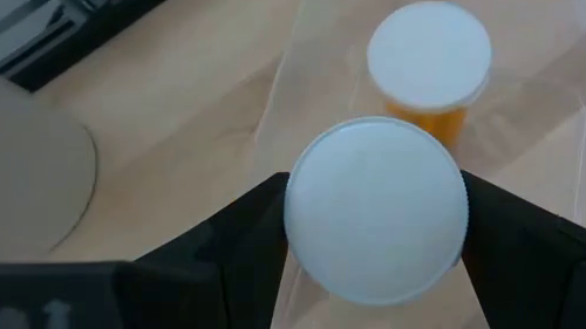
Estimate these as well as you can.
Q: Width of the white cap near [377, 194] please. Measure in mm.
A: Close to 43 millimeters.
